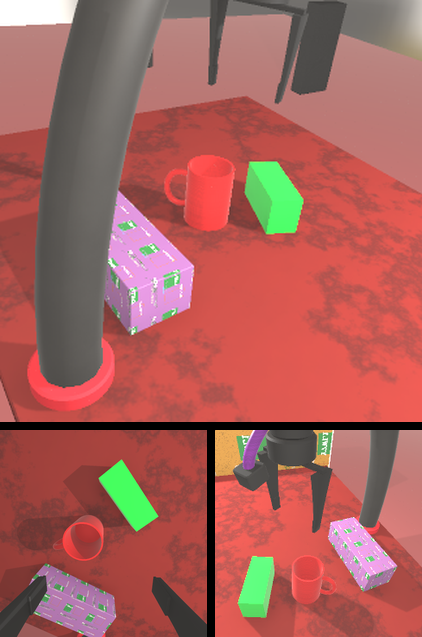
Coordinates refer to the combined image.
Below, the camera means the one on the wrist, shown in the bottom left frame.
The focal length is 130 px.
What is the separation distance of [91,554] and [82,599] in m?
0.126

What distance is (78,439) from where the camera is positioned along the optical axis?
0.942 feet

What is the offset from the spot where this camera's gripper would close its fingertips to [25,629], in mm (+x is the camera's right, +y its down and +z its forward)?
(-836, 985, 1313)

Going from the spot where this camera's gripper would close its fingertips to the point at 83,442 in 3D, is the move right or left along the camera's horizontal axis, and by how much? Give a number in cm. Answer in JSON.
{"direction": "left", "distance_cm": 4.0}

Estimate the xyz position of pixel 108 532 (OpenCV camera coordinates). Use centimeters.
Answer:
(1.3, -0.1, 34.1)

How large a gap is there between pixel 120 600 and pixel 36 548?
27.8 centimetres

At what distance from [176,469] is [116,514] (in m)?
0.167

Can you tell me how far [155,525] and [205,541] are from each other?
0.140m

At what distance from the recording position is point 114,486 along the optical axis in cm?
25.1

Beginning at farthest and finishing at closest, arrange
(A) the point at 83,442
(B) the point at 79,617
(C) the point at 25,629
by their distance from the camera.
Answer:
(C) the point at 25,629
(B) the point at 79,617
(A) the point at 83,442

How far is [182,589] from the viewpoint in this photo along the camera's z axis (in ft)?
1.262

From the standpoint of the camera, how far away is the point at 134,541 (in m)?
0.347

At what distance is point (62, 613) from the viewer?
1.044 ft

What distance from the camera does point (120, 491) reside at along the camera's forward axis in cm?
25.3

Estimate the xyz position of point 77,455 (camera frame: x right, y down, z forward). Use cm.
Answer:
(-5.8, -17.3, 29.5)

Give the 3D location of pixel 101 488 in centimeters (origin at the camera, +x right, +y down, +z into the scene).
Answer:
(-0.6, -10.5, 31.3)

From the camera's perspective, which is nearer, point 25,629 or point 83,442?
point 83,442

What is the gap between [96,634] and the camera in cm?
33.5

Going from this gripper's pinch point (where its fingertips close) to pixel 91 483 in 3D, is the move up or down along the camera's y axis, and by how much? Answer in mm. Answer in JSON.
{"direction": "up", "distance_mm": 160}

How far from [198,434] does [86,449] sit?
0.239 metres

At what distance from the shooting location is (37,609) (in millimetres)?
315

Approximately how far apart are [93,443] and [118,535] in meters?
0.216

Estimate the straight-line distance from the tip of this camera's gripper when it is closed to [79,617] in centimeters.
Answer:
26.0

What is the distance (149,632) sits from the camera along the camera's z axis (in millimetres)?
428

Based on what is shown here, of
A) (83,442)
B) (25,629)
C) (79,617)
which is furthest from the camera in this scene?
(25,629)

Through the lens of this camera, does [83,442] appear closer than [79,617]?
Yes
